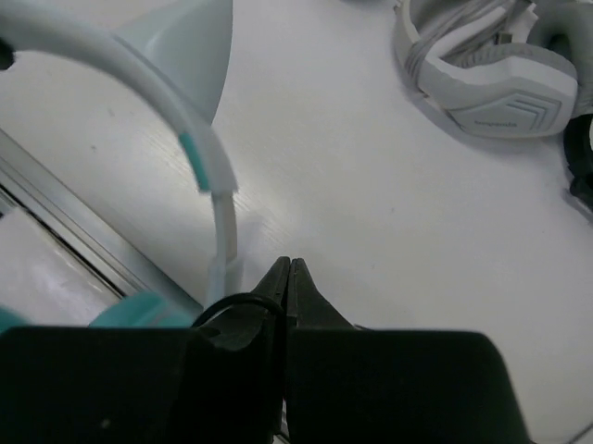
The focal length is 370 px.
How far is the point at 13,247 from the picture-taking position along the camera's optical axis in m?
0.334

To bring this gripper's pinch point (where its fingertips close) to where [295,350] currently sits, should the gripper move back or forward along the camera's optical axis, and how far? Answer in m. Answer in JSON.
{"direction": "back", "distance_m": 0.116}

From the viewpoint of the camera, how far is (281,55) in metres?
0.396

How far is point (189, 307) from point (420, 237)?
23.9 cm

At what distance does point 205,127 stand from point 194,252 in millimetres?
230

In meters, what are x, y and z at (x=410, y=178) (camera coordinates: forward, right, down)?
(0.384, 0.112, -0.044)

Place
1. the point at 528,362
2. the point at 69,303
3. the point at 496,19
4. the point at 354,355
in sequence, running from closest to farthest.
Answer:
the point at 354,355 < the point at 69,303 < the point at 528,362 < the point at 496,19

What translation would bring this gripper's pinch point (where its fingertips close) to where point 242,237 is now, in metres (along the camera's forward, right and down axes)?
(0.209, -0.056, -0.001)

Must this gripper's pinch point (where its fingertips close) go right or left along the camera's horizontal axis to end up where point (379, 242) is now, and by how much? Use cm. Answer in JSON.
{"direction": "right", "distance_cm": 8.2}

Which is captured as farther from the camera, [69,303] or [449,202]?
[449,202]

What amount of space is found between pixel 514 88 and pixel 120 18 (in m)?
0.402

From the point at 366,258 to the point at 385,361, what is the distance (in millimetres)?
339

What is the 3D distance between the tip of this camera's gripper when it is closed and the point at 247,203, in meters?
0.224

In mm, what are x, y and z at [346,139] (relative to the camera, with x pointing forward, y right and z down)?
(385, 45, -85)

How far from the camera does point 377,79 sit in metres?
0.401

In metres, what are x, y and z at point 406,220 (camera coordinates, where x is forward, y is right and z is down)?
(0.375, 0.105, 0.001)

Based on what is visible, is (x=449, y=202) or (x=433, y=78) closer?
(x=433, y=78)

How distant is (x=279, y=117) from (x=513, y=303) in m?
0.310

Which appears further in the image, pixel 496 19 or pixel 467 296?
pixel 496 19

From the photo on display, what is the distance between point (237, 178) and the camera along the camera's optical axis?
1.210ft

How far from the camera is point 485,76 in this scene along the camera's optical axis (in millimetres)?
325

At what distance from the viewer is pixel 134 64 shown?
0.406 ft

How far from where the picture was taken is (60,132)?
361mm

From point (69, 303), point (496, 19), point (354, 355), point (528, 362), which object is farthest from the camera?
point (496, 19)

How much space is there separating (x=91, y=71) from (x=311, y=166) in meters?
0.250

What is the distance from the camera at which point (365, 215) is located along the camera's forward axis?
37.3 centimetres

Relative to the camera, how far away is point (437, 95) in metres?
0.361
